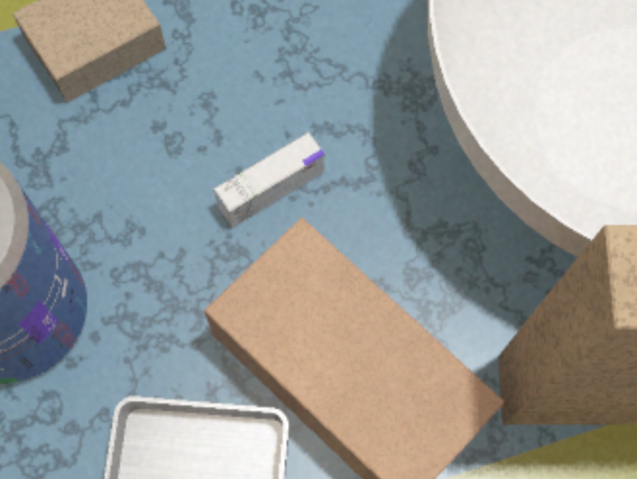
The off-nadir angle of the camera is 21°.
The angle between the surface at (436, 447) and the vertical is 90°.
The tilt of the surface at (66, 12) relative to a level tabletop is 0°.
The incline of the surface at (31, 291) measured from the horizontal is 90°.
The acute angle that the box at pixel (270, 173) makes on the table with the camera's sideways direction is 34°.
